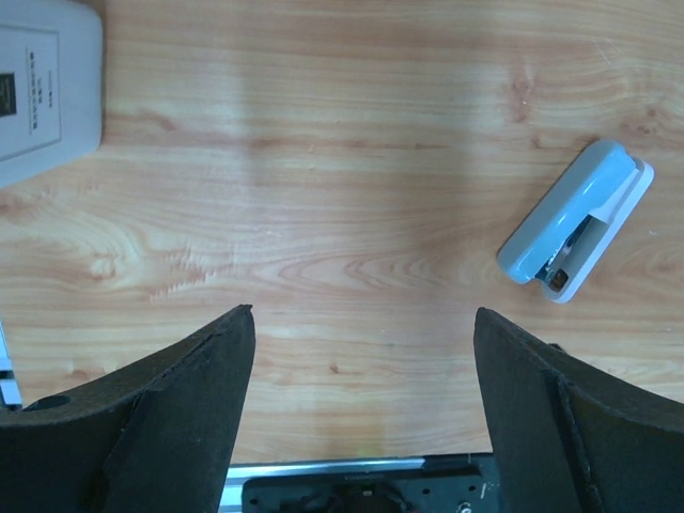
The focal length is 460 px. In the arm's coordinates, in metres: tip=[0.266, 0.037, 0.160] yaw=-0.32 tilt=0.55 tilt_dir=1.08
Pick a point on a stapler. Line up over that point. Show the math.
Stapler: at (556, 246)
Spot straight below the gripper: (339, 204)
Gap right in the image ≈ 0.136 m
Gap up in the image ≈ -0.023 m
Image right, in the arm's axes = (cos(yaw), sin(yaw)) = (cos(-0.32), sin(-0.32)) = (0.949, -0.315)
Image up, in the arm's axes = (-sin(yaw), cos(yaw)) = (0.315, 0.949)
Move = gap right × image right + gap up × image up = 0.136 × (0.949, -0.315) + (-0.023) × (0.315, 0.949) = (0.122, -0.065) m
Goal = tip + move = (0.266, 0.037) + (0.122, -0.065) = (0.388, -0.028) m
Distance to move = √(0.122² + (-0.065)²) = 0.138 m
Lined up already (within 0.02 m)? 0.138 ≥ 0.02, so no
